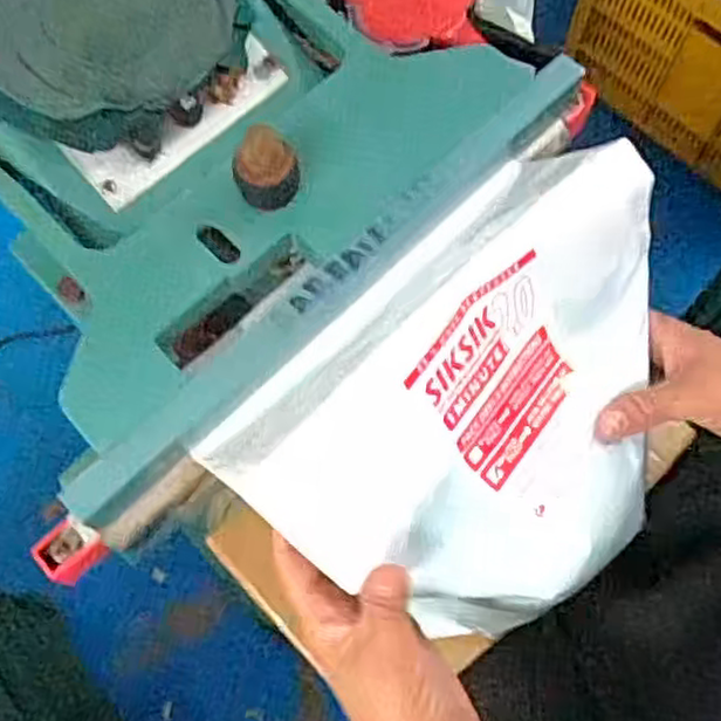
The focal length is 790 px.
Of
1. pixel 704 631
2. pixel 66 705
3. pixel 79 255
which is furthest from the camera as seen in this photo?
pixel 66 705

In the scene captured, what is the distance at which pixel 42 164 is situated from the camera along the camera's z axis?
41.2 centimetres

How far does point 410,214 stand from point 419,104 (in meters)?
0.077

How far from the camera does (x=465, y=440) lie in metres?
0.395

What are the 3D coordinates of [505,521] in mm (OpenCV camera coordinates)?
(71, 79, 402)

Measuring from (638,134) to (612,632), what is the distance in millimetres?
1008

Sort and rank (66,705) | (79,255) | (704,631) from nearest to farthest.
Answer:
(79,255) < (704,631) < (66,705)

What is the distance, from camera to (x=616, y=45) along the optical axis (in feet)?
3.941

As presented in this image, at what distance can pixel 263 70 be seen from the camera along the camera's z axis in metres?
0.453

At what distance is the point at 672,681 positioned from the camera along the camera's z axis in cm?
43.5

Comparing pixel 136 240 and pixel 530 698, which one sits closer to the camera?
pixel 136 240

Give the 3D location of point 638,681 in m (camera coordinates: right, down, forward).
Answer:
(0.147, 0.170, 0.441)

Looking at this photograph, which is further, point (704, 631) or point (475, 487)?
point (704, 631)

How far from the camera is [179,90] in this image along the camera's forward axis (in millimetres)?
425

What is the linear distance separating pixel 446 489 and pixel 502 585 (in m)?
0.055

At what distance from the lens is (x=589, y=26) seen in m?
1.206

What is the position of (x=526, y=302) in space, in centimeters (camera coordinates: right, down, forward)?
(8.2, -2.9, 39.8)

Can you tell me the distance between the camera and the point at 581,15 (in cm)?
119.5

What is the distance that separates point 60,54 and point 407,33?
34.7cm

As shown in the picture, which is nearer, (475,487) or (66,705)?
(475,487)

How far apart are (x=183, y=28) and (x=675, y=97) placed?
984 mm

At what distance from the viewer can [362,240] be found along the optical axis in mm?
406

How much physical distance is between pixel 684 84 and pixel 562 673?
992mm
